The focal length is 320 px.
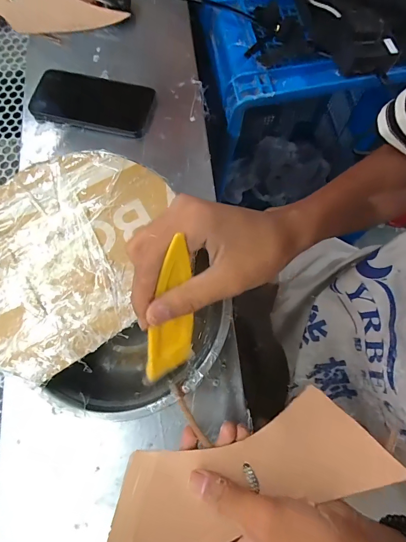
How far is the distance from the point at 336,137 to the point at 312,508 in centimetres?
121.2

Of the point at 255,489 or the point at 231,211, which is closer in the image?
the point at 231,211

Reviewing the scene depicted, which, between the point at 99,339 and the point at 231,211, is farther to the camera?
the point at 99,339

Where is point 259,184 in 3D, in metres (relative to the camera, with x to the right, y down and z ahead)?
(0.211, -0.326, 1.211)

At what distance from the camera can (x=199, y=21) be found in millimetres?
499

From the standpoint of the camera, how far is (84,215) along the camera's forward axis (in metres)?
0.32

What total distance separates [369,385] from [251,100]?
378mm

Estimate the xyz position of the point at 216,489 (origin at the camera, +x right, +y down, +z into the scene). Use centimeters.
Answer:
(0.9, 15.0, 22.1)

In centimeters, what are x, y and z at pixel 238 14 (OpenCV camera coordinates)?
(5.4, -38.8, 48.8)

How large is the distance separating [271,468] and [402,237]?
0.21 meters

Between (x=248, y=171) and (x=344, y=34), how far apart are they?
2.508 feet

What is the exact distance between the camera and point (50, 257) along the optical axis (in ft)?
1.02

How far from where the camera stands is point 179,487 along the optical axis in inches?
9.11

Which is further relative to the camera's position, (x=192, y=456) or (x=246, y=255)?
(x=192, y=456)

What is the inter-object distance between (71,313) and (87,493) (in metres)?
0.17

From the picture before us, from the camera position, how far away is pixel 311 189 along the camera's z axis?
1201mm

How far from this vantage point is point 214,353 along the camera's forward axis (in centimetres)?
28.3

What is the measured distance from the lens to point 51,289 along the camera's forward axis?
0.30 m

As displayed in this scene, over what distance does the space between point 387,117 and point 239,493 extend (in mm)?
327

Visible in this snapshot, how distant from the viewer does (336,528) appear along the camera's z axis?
0.19 meters

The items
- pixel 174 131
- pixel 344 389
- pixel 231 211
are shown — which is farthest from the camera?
pixel 174 131

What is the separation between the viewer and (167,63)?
1.521 feet

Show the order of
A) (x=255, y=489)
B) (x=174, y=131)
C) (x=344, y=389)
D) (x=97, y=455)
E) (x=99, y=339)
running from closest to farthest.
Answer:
(x=255, y=489) → (x=99, y=339) → (x=97, y=455) → (x=344, y=389) → (x=174, y=131)
